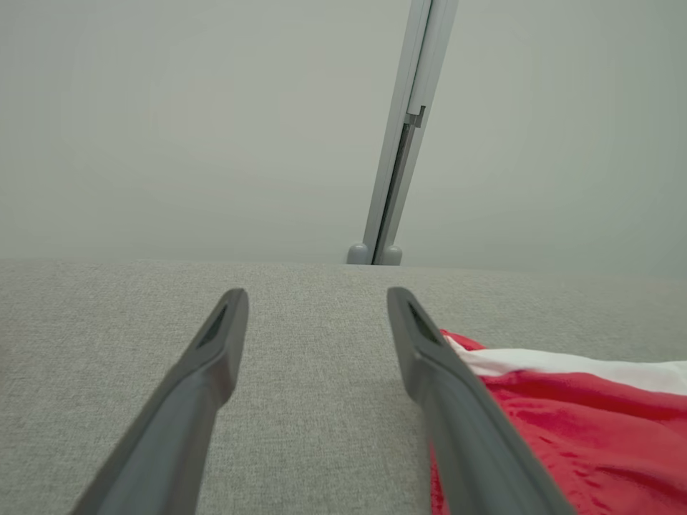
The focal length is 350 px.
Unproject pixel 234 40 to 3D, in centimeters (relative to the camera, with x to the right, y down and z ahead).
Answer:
(-15.8, -31.5, 51.0)

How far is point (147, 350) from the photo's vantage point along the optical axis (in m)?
0.216

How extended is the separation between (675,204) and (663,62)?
33.7 centimetres

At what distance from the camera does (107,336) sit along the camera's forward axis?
222mm

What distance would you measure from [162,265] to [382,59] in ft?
1.501

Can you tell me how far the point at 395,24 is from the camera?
541 millimetres

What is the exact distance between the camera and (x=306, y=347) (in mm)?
239

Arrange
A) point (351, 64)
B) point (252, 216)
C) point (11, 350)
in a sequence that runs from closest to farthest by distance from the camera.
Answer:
1. point (11, 350)
2. point (351, 64)
3. point (252, 216)

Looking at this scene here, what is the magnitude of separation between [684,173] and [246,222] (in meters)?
0.935

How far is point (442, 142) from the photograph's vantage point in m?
0.645

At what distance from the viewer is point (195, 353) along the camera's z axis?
76 millimetres

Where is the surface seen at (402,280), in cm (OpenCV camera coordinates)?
(6.1, 2.4, 36.6)

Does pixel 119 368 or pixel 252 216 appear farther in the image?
pixel 252 216

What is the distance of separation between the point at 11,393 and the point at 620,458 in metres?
0.327

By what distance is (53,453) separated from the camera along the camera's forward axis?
0.491 ft

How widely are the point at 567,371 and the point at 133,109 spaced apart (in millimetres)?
625

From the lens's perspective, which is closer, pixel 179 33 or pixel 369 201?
pixel 179 33

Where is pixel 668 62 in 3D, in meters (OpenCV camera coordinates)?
(0.589, -0.354, 0.644)

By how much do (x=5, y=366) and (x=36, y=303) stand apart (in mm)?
70

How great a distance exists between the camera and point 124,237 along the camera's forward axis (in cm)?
61.7

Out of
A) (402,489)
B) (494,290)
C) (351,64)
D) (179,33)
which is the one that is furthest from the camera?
(351,64)

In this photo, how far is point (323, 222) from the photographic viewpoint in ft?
2.232

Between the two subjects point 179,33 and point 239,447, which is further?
point 179,33
